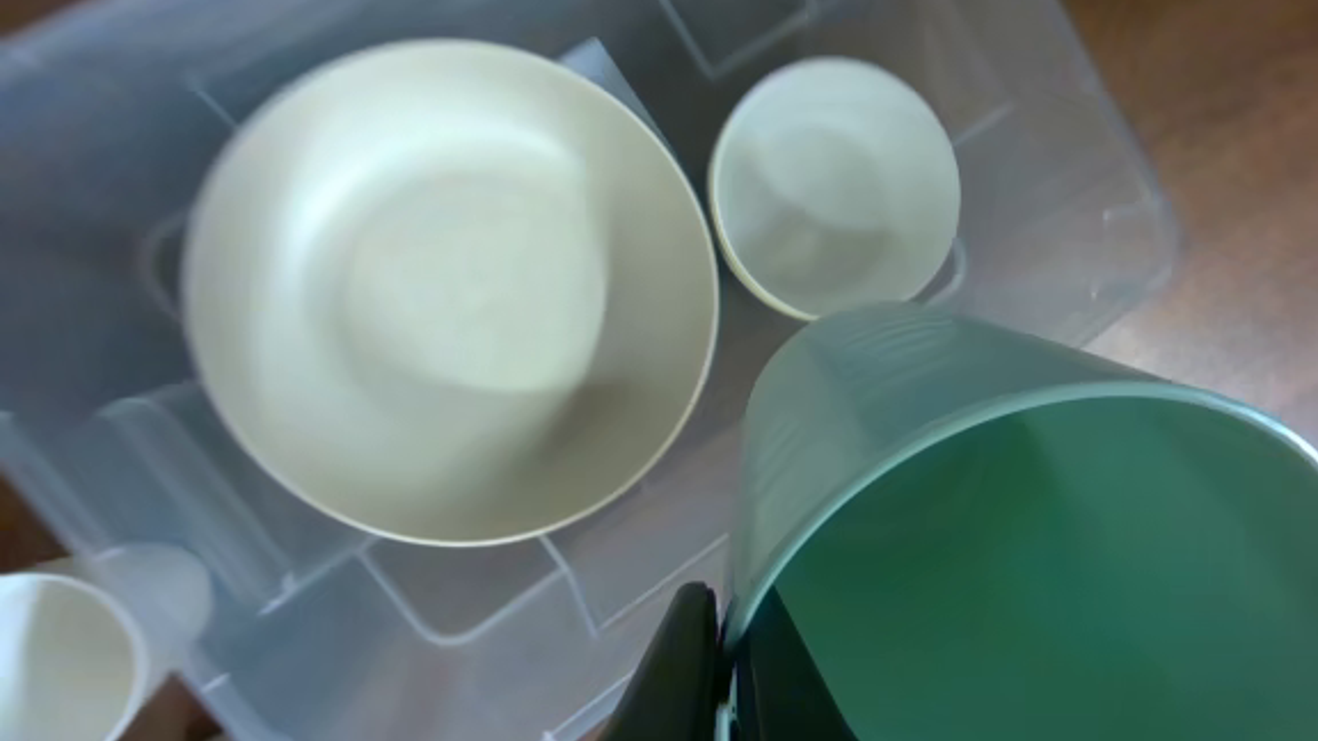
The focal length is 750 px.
Width across the beige bowl at (449, 264), please. In cm, please.
20.3

How far off is the container at (390, 652) from the beige bowl at (449, 264) (cm)?
19.5

Range to the container at (390, 652) (cm)?
36.5

